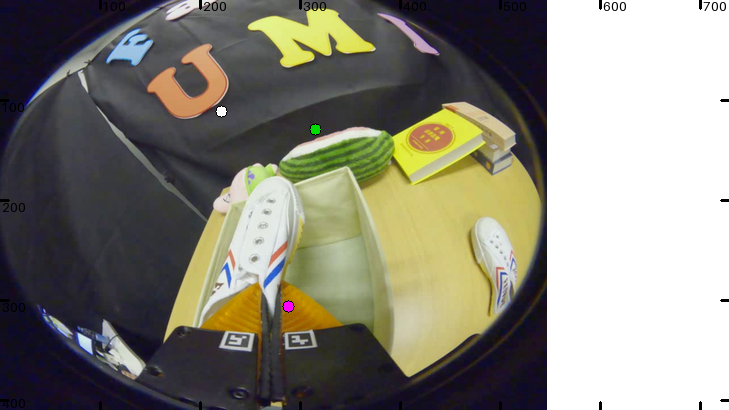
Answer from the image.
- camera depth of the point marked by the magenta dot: 0.099 metres.
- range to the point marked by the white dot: 0.568 metres.
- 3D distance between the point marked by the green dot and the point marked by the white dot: 0.350 metres.
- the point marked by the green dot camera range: 0.587 metres.
